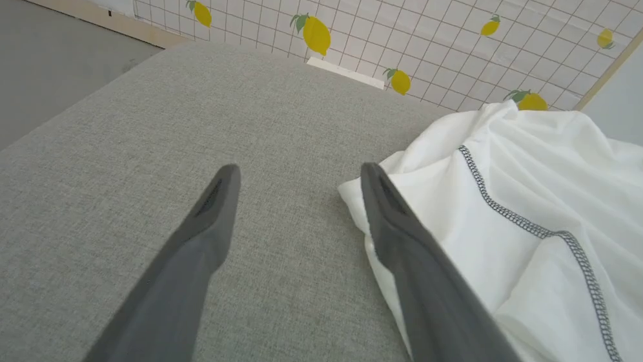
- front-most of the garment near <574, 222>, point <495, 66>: the garment near <574, 222>
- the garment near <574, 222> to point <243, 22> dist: 858 mm
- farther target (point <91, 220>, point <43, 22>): point <43, 22>
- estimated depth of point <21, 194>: 174 mm
